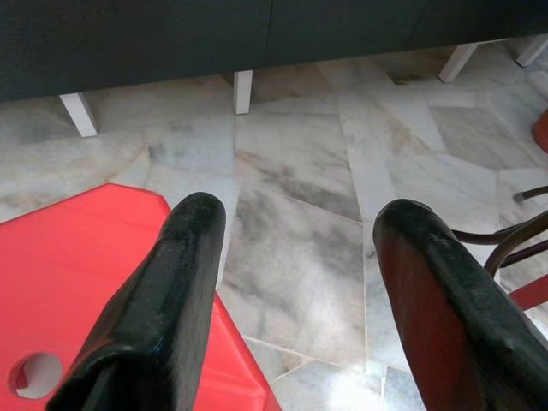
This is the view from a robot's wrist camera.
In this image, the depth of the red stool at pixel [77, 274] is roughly 0.277 m.
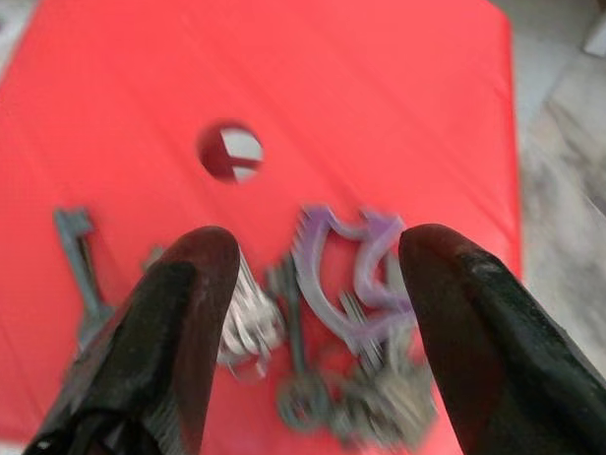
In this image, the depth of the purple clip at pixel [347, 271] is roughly 0.162 m.
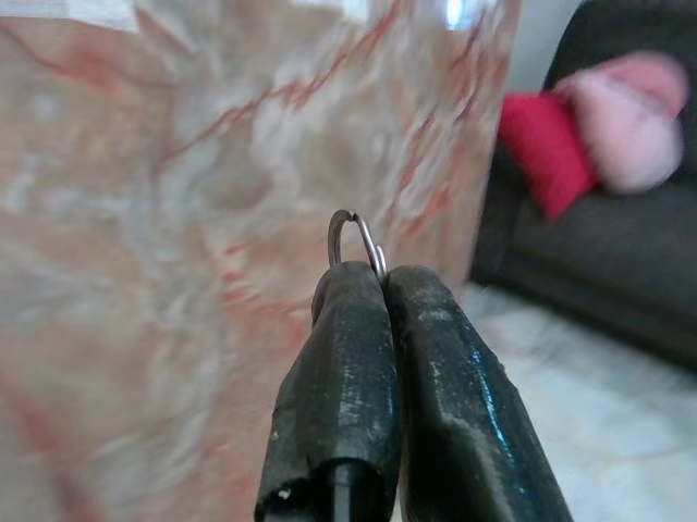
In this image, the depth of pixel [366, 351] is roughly 0.062 m.
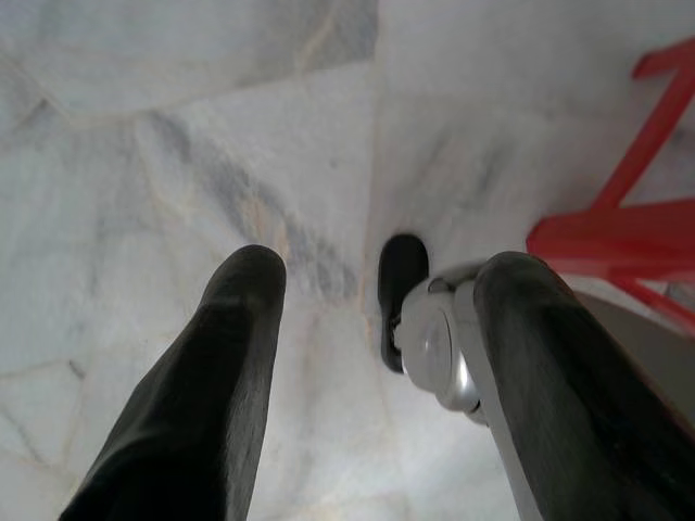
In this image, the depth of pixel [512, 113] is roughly 0.625 m.
